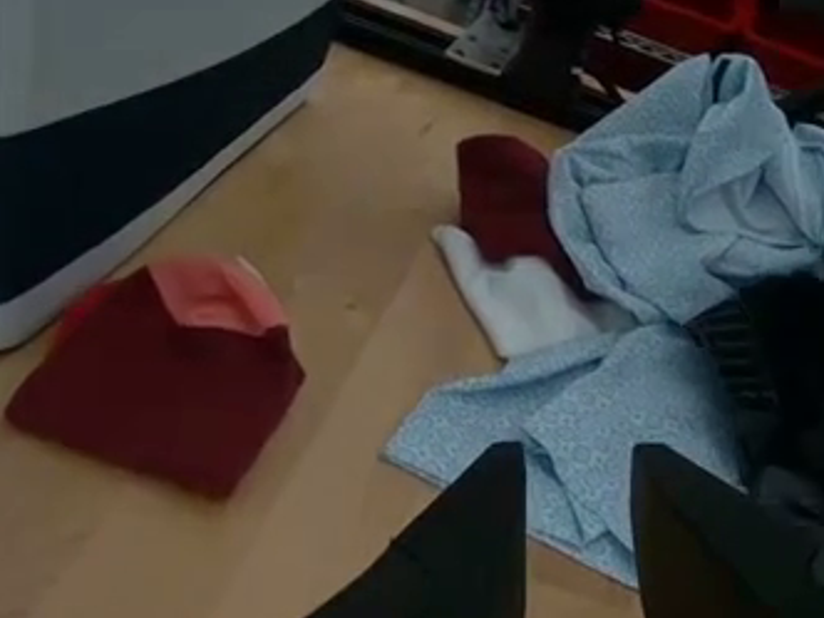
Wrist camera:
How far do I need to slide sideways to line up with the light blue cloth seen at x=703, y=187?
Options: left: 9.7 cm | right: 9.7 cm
right: 9.7 cm
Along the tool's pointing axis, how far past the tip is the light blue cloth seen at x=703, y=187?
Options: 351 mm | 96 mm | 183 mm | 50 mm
351 mm
